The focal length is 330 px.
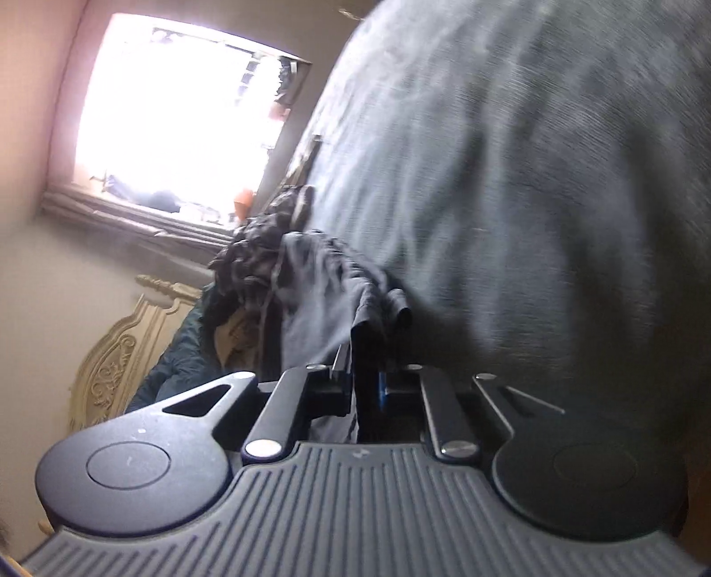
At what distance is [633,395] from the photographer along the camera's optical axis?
7.7cm

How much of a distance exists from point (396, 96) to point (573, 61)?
27.8cm

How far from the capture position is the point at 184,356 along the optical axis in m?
1.187

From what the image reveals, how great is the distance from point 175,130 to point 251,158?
30.52 inches

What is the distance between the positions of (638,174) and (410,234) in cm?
15.8

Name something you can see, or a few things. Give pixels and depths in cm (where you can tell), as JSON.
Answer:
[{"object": "garment", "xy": [320, 302]}, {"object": "carved headboard", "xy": [116, 355], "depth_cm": 144.7}, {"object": "grey bed cover", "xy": [533, 177], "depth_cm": 13.6}]

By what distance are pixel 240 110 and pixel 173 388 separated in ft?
7.707

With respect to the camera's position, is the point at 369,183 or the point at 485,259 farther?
the point at 369,183

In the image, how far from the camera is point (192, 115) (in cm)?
236.8

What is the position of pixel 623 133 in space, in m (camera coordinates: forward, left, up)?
(0.091, -0.103, 0.057)

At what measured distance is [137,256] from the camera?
2160mm

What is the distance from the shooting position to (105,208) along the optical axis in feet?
6.720

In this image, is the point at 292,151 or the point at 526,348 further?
the point at 292,151

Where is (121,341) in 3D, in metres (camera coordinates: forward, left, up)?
(1.533, 1.386, -0.366)

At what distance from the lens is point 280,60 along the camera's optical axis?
2172 mm

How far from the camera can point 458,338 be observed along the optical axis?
15.8cm

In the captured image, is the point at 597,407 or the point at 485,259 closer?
the point at 597,407

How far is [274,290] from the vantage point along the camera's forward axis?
497mm
